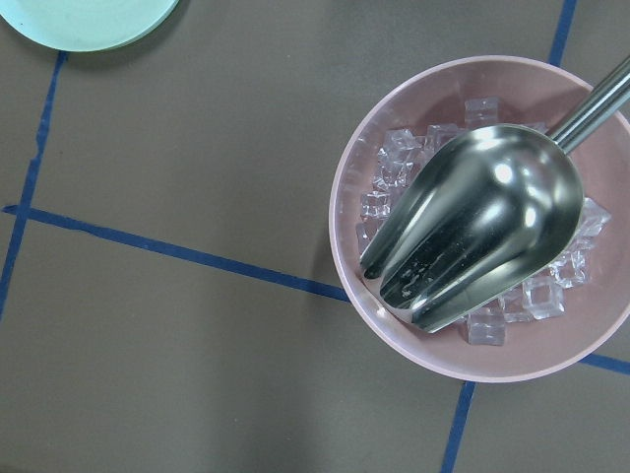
The distance between the lens and the surface at (421,372) is 373 millimeters.
The surface at (69,280) lies at a distance from the surface at (176,267) of about 94 millimeters.
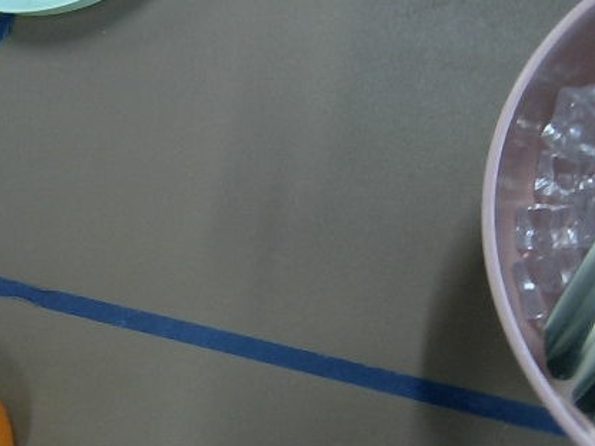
The distance between the lens and the surface at (341,368) is 302 millimeters.
The surface at (150,26) lies at a distance from the surface at (181,224) of about 109 millimeters.
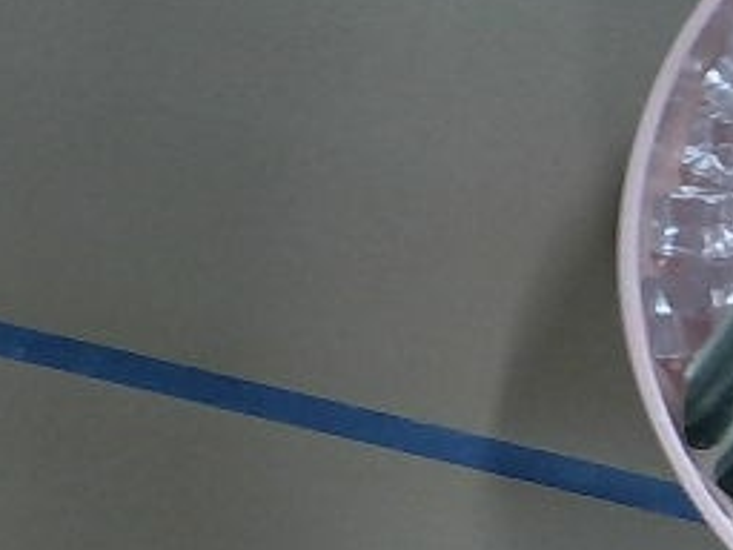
The distance between the lens and the surface at (519,15) is 396 millimeters.
The surface at (198,81) lies at a distance from the surface at (617,316) of about 142 millimeters.
